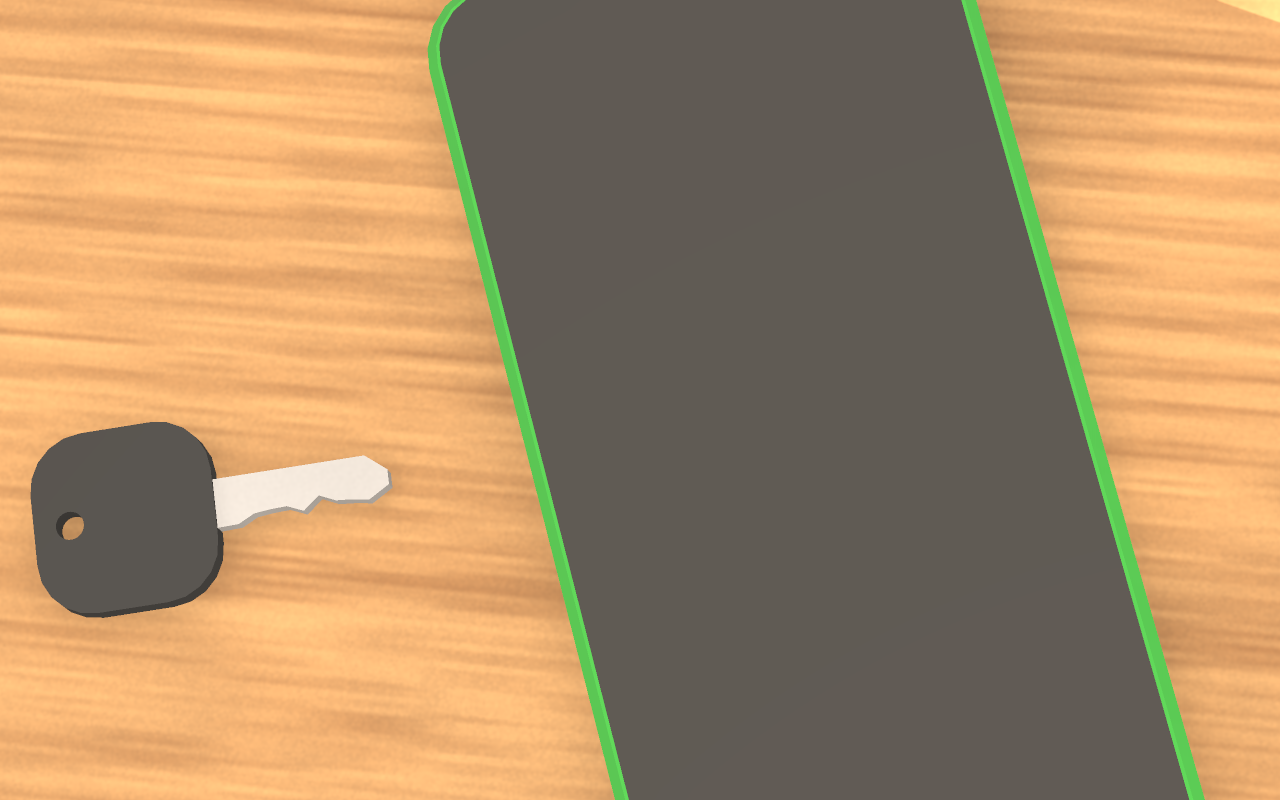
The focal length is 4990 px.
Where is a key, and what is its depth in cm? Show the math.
Position in the image: (161, 513)
Edge pixels: (34, 534), (390, 478)
Size in the image = √((390 − 34)² + (534 − 478)²) = 360 px
Actual size ≈ 5.1 cm
Distance from the camera = focal length × actual size / size in the image = 4990 × 5.1 / 360 = 70.7 cm
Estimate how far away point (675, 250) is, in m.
0.688
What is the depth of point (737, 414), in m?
0.681
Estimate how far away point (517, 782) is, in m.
0.682
